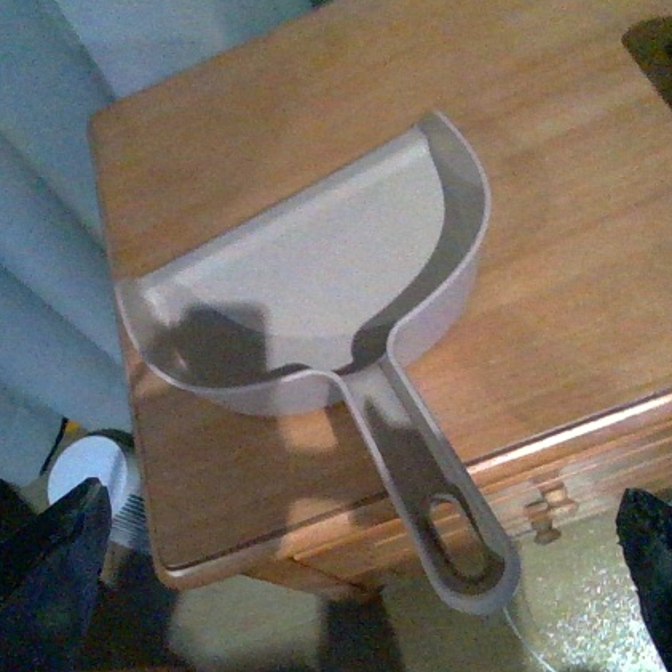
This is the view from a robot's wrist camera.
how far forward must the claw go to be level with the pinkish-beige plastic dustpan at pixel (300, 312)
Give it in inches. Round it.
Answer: about 11 in
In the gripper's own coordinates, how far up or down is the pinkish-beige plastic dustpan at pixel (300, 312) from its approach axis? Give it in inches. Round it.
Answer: down: 4 in
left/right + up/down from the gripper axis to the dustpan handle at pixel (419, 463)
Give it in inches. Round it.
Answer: right: 1 in, down: 4 in
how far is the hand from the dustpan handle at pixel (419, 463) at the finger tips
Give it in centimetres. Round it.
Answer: about 16 cm
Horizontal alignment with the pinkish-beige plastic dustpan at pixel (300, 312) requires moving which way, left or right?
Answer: left
